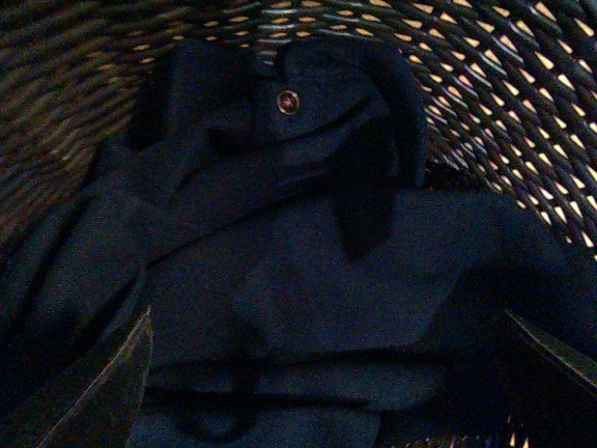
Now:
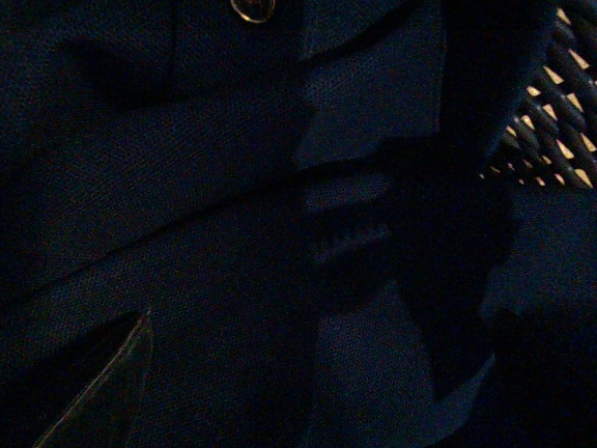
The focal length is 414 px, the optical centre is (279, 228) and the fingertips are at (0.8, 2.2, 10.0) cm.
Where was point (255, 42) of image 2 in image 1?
[289, 122]
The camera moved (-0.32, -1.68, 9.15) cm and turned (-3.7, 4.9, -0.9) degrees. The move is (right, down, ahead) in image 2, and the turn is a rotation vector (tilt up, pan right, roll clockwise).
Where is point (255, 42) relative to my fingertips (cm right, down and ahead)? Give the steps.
Match in image 1: (289, 122)
Lens distortion: small
With the camera's turn undone = (289, 122) rotated by (3.7, -4.9, 0.9) degrees = (255, 93)
Disparity in y = 93 - 42 = 51 px
Pixels from centre = 93 - 228 = -135 px
Depth = (focal length * move down - pixels from centre * move ahead) / disparity = (414 * (-1.68) - (-135) * 9.15) / 51 = (-695.52 - (-1235.25)) / 51 = 539.73 / 51 = 10.6 cm
Right of the camera = (x - centre x) * depth / focal length = (255 - 279) * 10.6 / 414 = -0.6 cm
Down from the camera = (y - centre y) * depth / focal length = (42 - 228) * 10.6 / 414 = -4.8 cm
From the fingertips = (right, down, depth) - fingertips = (-0.6, -4.8, 10.6) - (0.8, 2.2, 10.0) = (-1.4, -7.0, 0.6) cm
Is that point where the fingertips would close? no
